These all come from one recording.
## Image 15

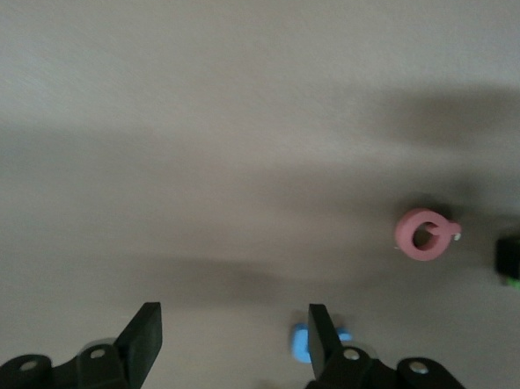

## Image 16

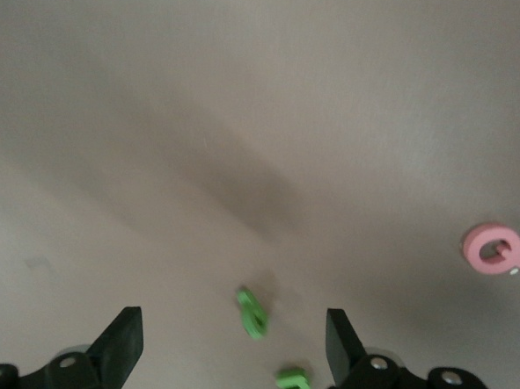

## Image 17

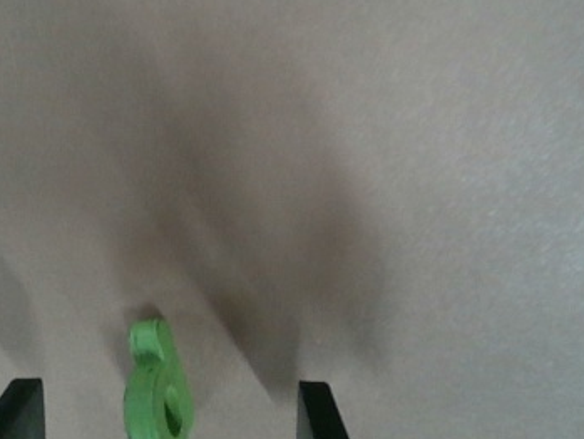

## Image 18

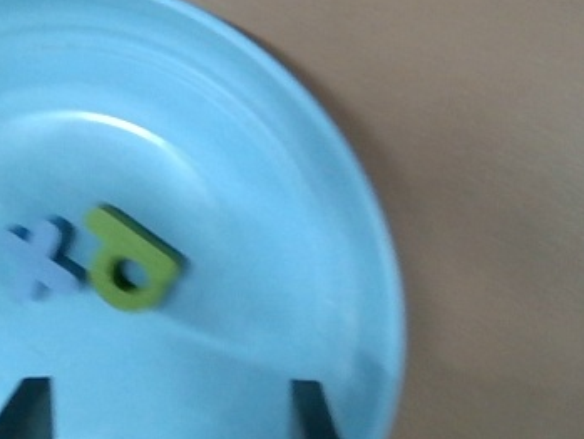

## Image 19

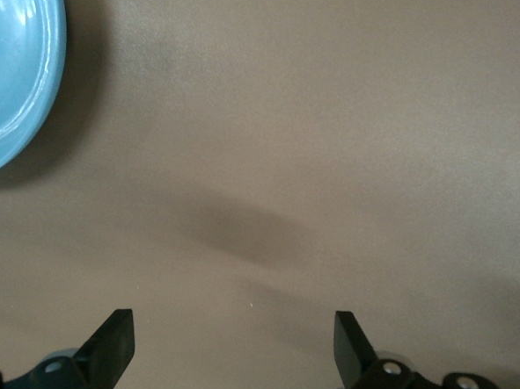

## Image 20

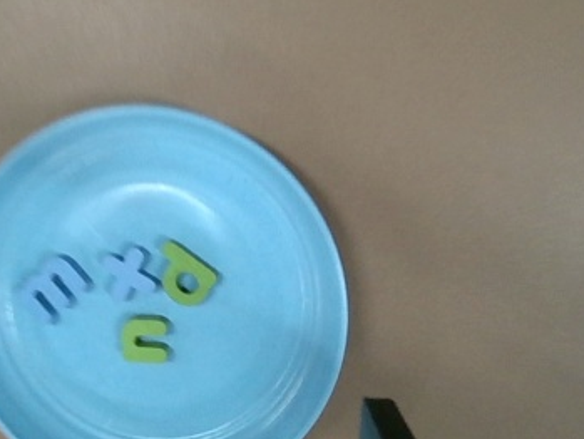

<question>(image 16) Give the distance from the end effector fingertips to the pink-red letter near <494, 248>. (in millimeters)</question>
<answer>179</answer>
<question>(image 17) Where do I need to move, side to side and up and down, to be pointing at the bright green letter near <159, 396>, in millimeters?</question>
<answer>left by 1, up by 14</answer>
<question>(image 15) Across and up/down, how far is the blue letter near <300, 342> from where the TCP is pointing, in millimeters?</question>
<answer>right by 39, down by 33</answer>
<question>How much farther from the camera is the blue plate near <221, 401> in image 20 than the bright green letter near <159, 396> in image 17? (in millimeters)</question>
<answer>183</answer>
